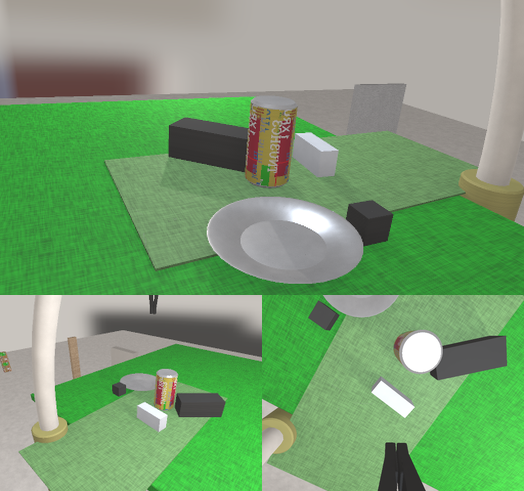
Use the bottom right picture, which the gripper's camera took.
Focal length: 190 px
Input: is the can more right than the gripper fingers
Return a boolean.
Output: True
Input: Is the block near (392, 397) less than 63 cm from where the fingers end? Return a boolean.
Output: True
Input: What is the forward (approach-axis) distance from the jaw tips to the can?
Output: 17.4 cm
